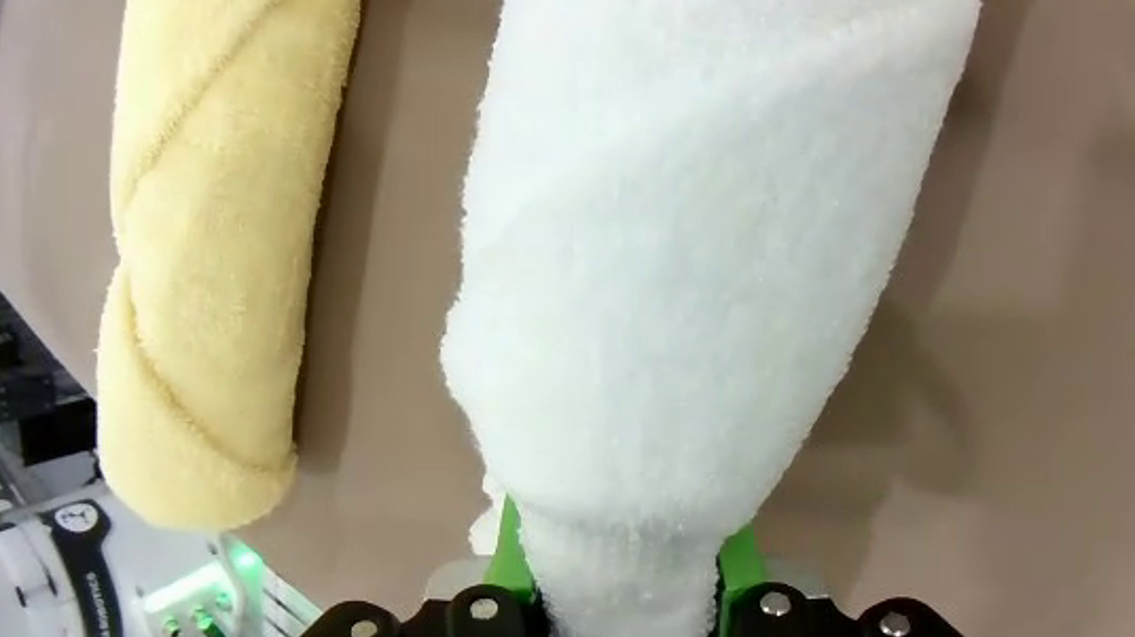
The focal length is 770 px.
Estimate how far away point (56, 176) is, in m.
0.389
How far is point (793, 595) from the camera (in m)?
0.102
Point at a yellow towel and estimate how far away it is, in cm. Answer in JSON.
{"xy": [229, 176], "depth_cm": 19.7}
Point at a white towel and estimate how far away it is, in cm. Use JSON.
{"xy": [706, 219], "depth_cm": 10.4}
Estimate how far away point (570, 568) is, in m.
0.115
